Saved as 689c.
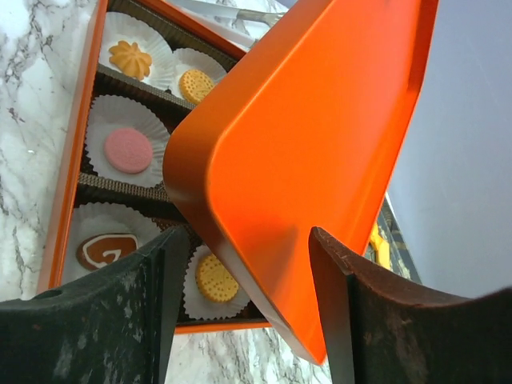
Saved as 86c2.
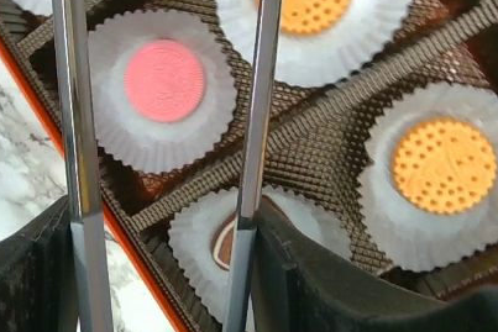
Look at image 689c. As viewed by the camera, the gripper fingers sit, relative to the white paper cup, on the right.
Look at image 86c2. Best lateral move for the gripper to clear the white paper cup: left.
